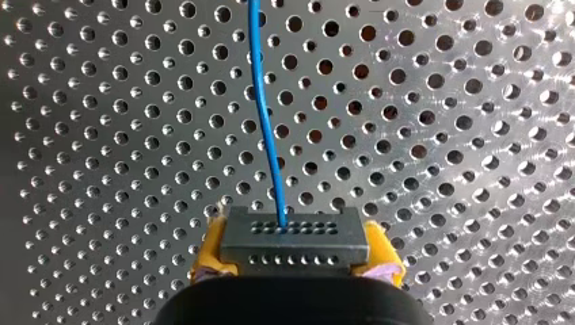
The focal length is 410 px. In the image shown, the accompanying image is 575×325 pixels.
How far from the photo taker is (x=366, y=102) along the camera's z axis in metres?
0.231

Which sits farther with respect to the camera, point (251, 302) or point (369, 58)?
point (369, 58)

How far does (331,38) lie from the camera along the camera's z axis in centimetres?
22.3

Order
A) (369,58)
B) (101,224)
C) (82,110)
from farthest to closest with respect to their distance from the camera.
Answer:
1. (101,224)
2. (82,110)
3. (369,58)

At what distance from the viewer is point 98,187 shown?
0.890 feet

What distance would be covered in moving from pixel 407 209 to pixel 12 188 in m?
0.264

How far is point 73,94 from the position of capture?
9.95 inches

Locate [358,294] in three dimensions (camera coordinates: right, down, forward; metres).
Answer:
(0.013, 0.023, 0.079)

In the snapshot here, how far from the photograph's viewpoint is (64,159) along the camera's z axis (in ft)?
0.891

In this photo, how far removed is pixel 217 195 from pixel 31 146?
127 mm

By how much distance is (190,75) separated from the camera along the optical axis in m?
0.239

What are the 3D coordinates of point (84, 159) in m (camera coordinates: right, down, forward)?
(-0.132, -0.010, 0.266)

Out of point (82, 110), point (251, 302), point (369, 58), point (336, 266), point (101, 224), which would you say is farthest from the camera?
point (101, 224)

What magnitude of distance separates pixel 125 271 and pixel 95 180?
0.230 feet

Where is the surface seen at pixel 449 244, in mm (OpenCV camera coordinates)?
(98, 43, 251)

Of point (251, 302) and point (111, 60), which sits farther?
point (111, 60)

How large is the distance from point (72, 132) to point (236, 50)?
12.0 cm

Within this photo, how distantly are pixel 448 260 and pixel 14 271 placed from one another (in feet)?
1.008

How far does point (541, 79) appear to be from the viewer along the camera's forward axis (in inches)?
8.51

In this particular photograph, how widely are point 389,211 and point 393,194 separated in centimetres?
1.1

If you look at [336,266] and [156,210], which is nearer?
[336,266]

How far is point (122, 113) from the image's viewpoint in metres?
0.254

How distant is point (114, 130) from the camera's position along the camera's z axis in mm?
257
